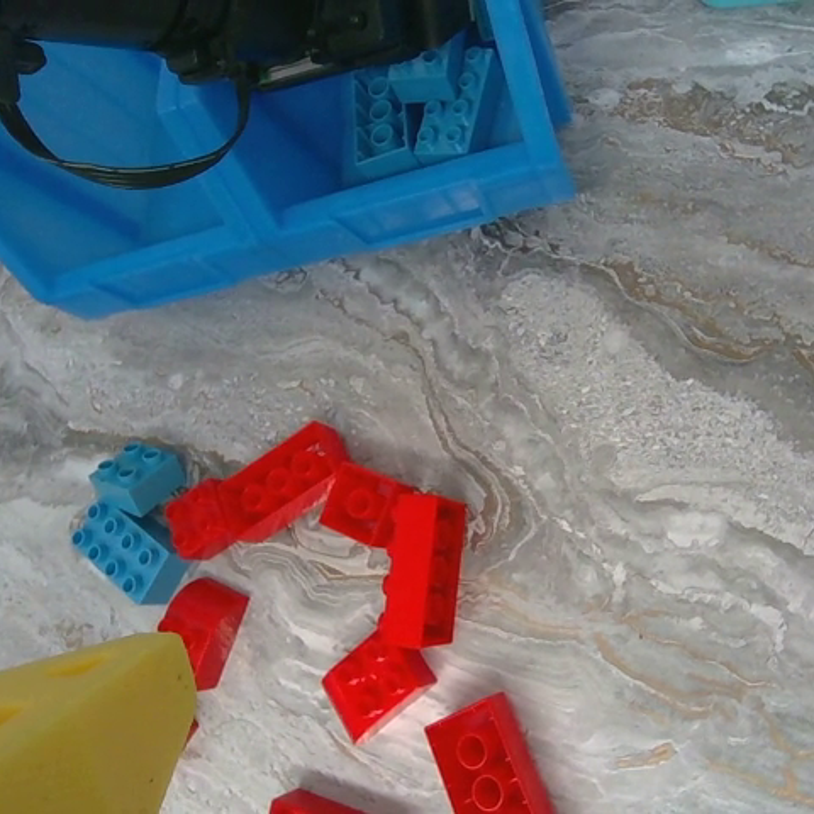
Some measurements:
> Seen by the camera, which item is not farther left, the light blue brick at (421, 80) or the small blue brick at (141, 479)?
the light blue brick
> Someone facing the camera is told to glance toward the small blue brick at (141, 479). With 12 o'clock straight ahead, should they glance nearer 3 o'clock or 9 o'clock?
3 o'clock
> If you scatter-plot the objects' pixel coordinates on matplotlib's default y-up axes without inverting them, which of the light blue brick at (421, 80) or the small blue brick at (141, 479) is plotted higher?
the small blue brick
